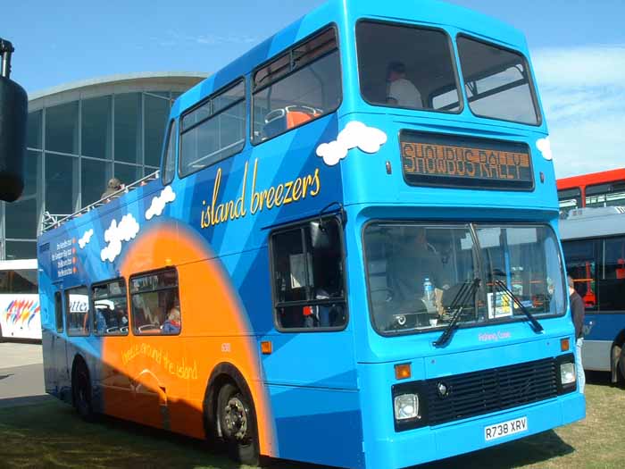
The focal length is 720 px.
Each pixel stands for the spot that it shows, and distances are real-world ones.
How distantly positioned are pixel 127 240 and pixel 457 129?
5.75 meters

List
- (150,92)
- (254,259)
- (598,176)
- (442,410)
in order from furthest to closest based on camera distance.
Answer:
(150,92)
(598,176)
(254,259)
(442,410)

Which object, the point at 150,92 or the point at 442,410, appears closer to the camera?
the point at 442,410

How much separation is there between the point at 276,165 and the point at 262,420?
8.11 feet

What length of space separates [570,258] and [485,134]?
273 inches

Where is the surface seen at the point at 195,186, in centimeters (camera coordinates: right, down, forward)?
(-138, -57, 846)

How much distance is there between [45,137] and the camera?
31.0 metres

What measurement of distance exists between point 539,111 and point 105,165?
93.7 feet

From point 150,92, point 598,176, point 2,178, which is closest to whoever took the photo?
point 2,178

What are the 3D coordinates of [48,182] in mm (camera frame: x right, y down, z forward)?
(-11309, -2220, 30906)

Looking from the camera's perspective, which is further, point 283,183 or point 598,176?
point 598,176

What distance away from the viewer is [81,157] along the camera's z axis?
32.3m

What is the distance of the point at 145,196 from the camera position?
388 inches

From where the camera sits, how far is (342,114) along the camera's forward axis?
6012mm

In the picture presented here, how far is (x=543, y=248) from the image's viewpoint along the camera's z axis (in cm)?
700

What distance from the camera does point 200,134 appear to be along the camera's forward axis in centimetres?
847

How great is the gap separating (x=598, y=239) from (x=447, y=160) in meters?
7.06

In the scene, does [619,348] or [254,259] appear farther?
[619,348]

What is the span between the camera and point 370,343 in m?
5.68

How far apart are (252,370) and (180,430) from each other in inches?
84.6

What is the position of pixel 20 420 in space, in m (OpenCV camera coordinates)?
(-4.78, 3.05, 11.83)

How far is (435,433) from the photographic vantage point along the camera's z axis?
5.75 metres

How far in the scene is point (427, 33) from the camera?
6578 mm
